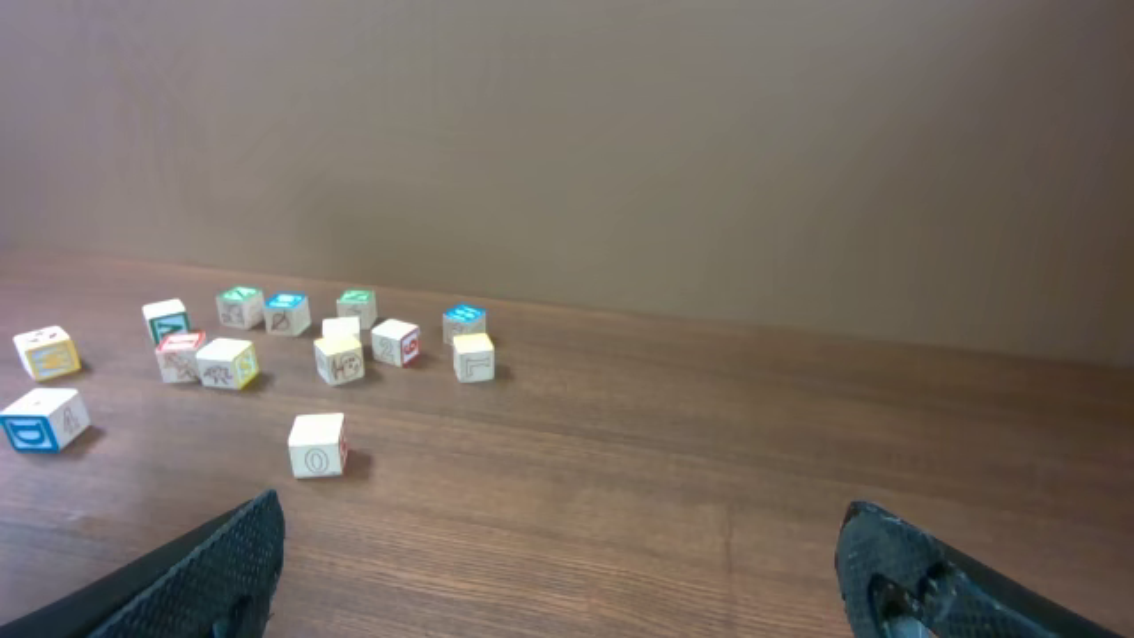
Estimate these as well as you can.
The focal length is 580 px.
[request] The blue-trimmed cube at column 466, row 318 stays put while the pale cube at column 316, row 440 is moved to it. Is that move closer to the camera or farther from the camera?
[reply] farther
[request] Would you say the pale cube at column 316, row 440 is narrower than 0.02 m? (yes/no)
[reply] No.
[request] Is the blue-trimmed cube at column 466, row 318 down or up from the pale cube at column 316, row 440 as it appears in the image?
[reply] up
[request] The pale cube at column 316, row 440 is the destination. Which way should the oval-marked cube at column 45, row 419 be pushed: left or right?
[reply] right
